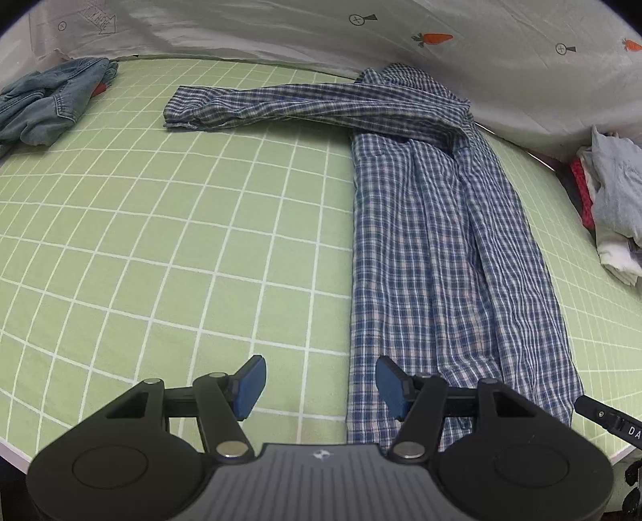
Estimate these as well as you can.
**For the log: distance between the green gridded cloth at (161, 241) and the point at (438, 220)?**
Approx. 24.8 cm.

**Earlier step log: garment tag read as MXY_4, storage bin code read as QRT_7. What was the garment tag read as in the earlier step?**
The garment tag was read as MXY_4.

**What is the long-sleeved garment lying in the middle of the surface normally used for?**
It is worn as clothing on the upper body.

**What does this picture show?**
A black gripper with blue tips faces a partly folded checked shirt on a green gridded surface, with other clothes piled at the left and right edges.

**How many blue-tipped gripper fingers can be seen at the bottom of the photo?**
Two

